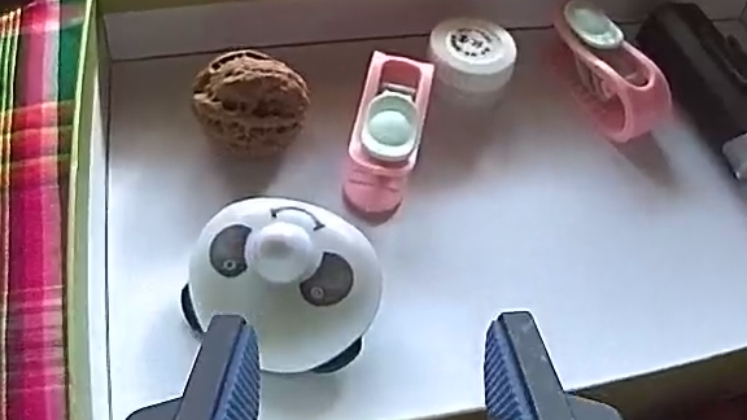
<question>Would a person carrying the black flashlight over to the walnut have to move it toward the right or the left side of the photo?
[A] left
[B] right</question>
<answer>A</answer>
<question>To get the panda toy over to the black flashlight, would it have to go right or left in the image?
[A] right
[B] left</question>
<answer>A</answer>
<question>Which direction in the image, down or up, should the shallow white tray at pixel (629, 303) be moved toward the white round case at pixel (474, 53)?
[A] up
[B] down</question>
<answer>A</answer>
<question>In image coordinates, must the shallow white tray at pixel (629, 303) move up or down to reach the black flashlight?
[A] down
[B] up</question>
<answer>B</answer>
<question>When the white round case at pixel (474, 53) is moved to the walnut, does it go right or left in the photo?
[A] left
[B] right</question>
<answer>A</answer>
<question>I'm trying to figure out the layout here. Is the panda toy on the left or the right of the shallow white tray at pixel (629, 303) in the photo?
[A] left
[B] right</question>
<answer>A</answer>
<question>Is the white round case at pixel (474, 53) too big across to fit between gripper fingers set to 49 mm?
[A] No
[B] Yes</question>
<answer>A</answer>
